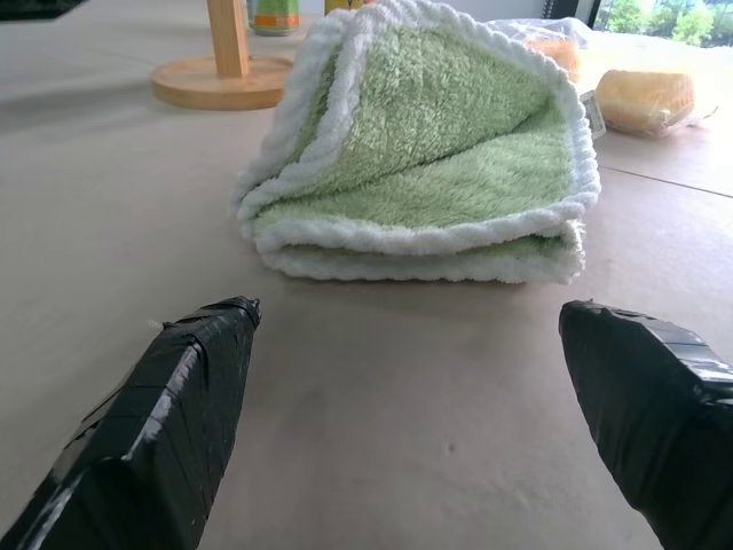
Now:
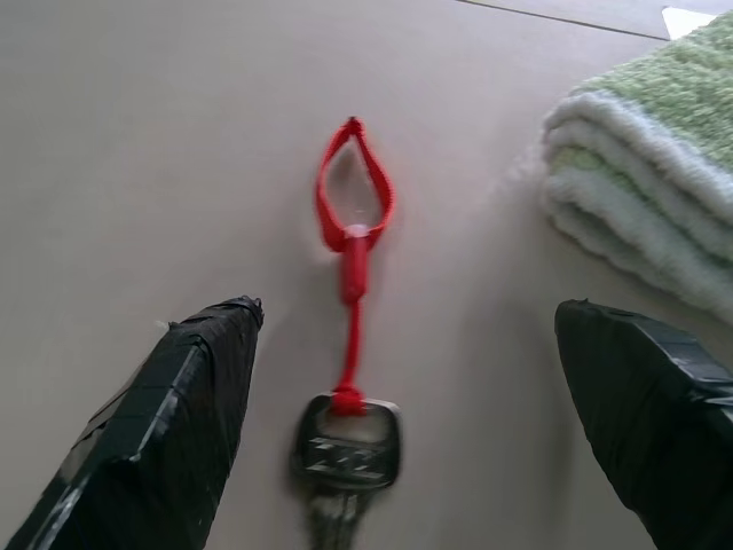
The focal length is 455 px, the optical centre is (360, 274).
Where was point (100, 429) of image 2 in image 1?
on the gripper
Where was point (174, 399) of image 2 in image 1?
on the gripper
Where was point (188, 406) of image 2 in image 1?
on the gripper
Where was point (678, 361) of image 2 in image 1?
on the gripper
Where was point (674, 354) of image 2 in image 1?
on the gripper
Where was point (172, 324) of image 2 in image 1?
on the gripper
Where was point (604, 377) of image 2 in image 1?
on the gripper
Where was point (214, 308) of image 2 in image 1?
on the gripper
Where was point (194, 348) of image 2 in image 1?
on the gripper
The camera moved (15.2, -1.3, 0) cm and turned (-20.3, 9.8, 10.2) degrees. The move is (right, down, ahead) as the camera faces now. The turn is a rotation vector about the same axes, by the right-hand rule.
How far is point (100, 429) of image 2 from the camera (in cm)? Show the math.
Same point in image 1: it moves with the camera, so can't triangulate
Estimated depth ≈ 5.8 cm
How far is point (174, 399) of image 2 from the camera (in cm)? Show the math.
Same point in image 1: it moves with the camera, so can't triangulate
Estimated depth ≈ 6.1 cm
